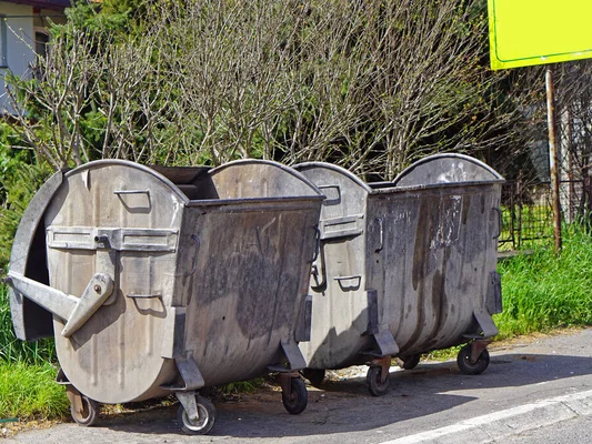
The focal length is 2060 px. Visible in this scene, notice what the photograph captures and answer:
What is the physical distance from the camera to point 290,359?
40.2 feet

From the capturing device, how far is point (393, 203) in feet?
45.1

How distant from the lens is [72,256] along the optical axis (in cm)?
1147

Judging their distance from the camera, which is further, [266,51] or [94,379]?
[266,51]

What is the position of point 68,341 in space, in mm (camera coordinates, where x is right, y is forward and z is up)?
(-1272, 11512, -667)

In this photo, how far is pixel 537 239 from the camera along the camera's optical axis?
81.3 feet

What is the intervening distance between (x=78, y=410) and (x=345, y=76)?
35.0 feet

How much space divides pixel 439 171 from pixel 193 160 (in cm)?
397

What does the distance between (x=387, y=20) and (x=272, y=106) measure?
3.27 meters

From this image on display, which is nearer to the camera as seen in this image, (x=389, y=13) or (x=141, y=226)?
(x=141, y=226)

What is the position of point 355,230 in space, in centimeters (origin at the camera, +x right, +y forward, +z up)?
(39, 1349, -5)

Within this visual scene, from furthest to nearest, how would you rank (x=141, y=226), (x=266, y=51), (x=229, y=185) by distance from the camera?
(x=266, y=51) → (x=229, y=185) → (x=141, y=226)

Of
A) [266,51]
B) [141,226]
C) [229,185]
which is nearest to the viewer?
[141,226]

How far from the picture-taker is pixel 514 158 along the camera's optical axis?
27.6 m

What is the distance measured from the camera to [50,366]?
12.8m

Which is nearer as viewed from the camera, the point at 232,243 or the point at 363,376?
the point at 232,243

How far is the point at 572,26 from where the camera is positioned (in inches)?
887

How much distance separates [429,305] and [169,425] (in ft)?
10.2

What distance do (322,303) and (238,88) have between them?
6099mm

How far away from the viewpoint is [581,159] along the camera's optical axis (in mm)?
29552

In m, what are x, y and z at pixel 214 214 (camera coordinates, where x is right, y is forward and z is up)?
(-0.43, 11.06, 0.04)

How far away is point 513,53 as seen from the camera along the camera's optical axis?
23.1 meters

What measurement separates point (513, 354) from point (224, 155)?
416 centimetres
